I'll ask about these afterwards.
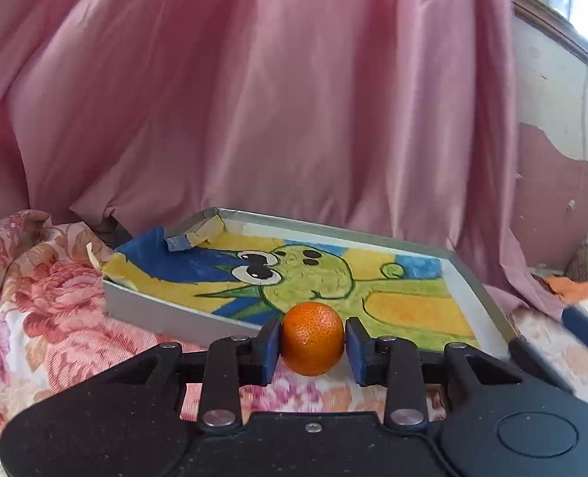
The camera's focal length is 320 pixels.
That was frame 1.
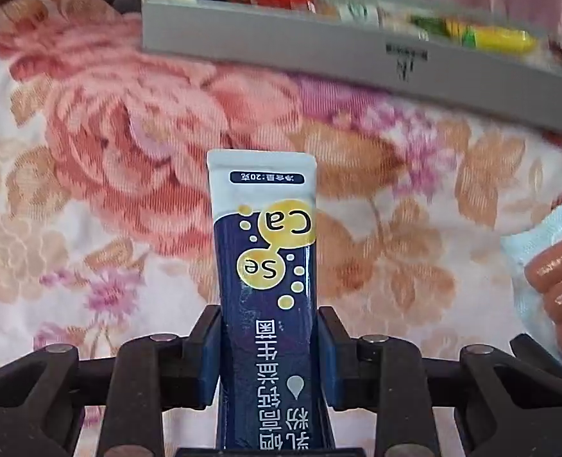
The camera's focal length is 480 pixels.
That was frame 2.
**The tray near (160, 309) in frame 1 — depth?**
8.6 inches

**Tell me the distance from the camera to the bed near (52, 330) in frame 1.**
8.0 inches

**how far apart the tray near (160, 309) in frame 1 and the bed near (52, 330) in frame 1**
4.2 inches

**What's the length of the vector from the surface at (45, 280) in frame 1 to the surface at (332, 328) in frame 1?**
11.5 inches

